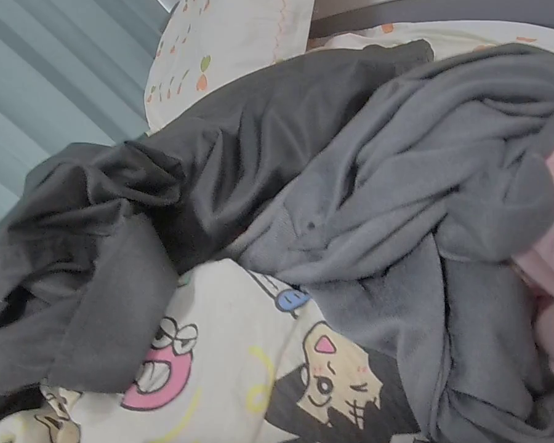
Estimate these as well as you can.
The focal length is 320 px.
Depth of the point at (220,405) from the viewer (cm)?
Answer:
9.1 cm
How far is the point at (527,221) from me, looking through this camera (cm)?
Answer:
6.8 cm
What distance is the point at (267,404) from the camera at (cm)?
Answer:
8.8 cm
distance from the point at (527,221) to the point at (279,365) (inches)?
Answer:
3.2 in
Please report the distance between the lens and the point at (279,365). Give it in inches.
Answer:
3.7 in
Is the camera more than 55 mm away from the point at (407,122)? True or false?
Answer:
True
